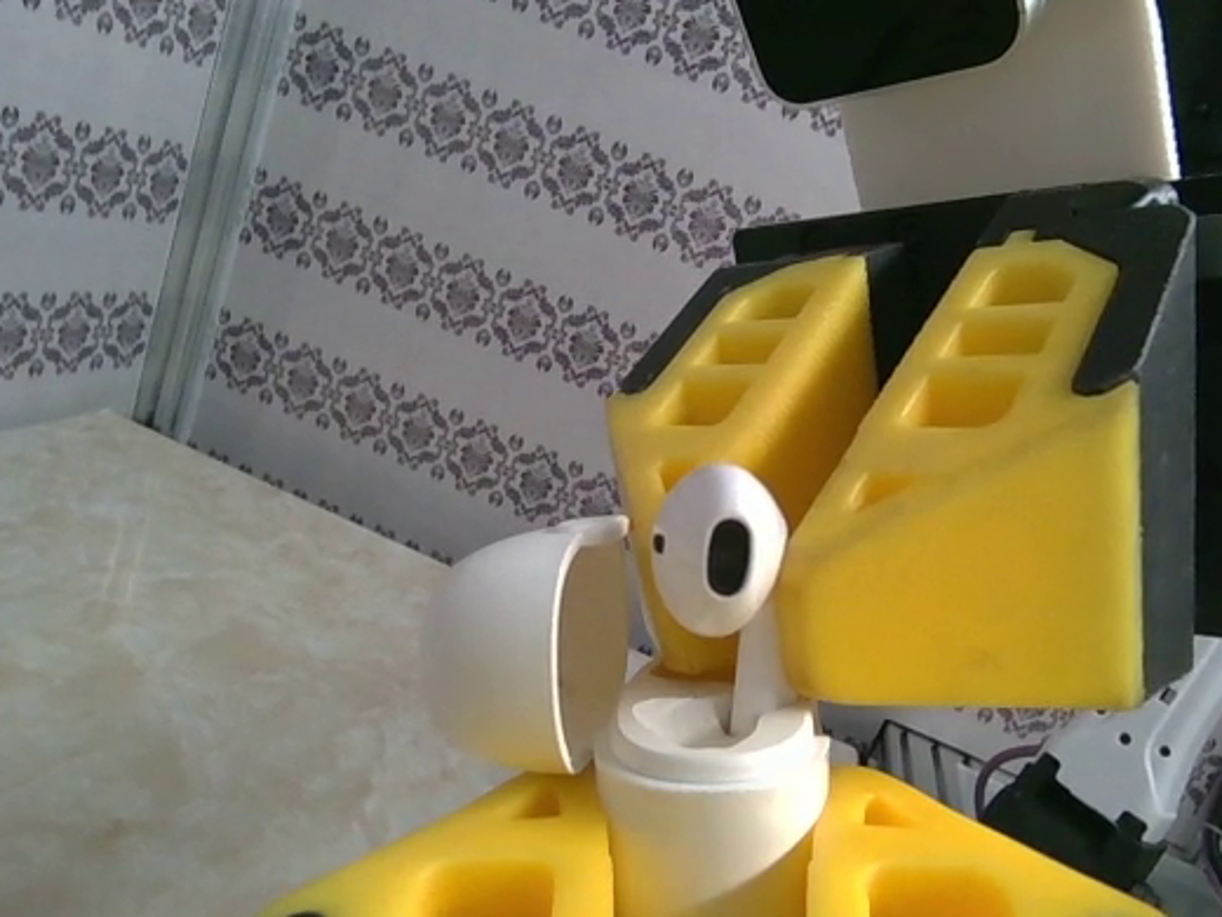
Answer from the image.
Operator: Ignoring how they appear in the image, which is smaller: the lid at (527, 628) or the white earbud at (722, 527)?
Robot: The white earbud.
Operator: Which side of the image would the lid at (527, 628) move toward on its way to the white earbud at (722, 527), the left or the right?
Robot: Right.
